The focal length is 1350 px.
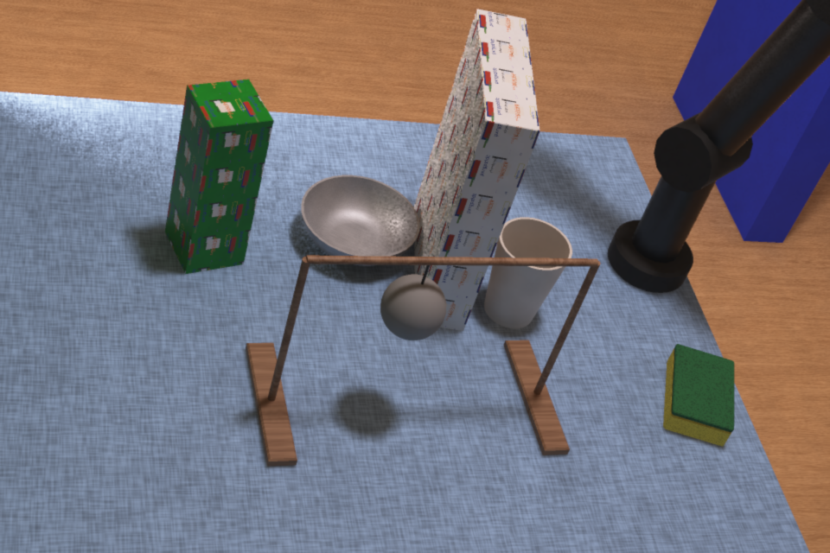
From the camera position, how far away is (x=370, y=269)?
1.609 m

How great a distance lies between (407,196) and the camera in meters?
1.721

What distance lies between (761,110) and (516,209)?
37.1cm

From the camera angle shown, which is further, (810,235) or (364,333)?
(810,235)

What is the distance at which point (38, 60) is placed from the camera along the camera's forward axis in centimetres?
299.3

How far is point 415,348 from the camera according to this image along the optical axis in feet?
5.030

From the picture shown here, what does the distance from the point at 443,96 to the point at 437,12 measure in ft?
1.191

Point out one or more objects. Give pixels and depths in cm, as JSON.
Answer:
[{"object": "box", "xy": [477, 158], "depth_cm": 139.1}, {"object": "sponge", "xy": [699, 395], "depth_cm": 154.2}]

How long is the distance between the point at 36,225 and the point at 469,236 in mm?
493

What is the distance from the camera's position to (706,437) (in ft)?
5.021

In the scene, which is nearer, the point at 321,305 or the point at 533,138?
the point at 533,138

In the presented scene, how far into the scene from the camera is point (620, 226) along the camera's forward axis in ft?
5.665

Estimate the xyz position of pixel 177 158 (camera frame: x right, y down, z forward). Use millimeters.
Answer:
(-262, -130, 1489)

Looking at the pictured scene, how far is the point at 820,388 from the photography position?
2836mm

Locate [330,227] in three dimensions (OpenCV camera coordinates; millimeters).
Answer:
(-102, -59, 1638)

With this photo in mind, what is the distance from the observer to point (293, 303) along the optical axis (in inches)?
51.69

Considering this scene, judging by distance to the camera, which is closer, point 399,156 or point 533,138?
point 533,138

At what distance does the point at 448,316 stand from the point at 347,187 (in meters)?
0.224
